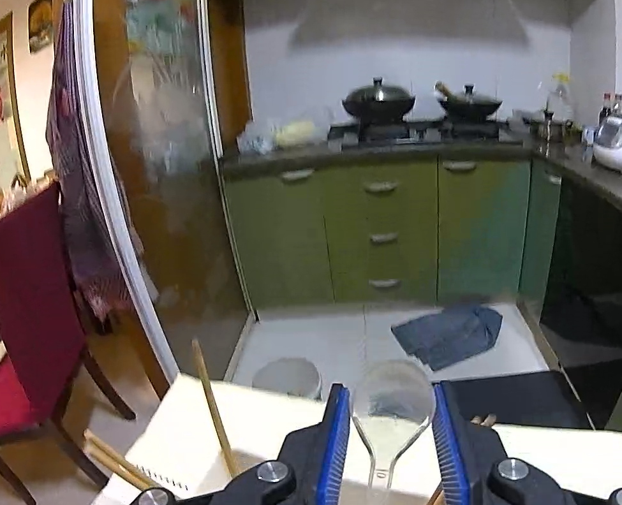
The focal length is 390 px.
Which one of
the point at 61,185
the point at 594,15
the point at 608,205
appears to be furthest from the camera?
the point at 594,15

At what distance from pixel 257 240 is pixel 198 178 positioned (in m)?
0.412

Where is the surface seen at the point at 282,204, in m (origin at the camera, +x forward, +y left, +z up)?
(1.639, 0.122, 0.201)

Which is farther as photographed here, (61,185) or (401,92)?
(401,92)

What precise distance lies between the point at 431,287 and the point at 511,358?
1.624 ft

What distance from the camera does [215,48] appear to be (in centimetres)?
153.9

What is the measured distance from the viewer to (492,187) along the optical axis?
1.477m

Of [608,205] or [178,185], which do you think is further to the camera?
[178,185]

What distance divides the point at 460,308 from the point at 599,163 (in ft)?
3.110

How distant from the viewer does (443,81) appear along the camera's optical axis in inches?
71.18

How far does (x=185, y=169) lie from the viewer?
135.8 cm

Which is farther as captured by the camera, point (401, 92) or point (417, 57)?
point (417, 57)

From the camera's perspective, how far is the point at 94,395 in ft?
5.194

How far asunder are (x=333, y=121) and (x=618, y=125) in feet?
4.249

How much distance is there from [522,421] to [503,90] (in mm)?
1622

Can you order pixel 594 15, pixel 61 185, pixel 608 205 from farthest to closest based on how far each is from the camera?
pixel 594 15, pixel 61 185, pixel 608 205

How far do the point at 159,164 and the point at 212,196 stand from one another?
0.415m

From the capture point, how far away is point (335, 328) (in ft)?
5.880

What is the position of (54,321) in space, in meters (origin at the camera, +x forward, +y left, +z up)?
(1.049, 0.833, -0.182)

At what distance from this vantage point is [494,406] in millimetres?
1193

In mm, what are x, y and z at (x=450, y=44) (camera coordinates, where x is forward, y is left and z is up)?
(1726, -648, 1090)

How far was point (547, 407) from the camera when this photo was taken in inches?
44.17

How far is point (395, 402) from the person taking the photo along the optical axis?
0.103 metres
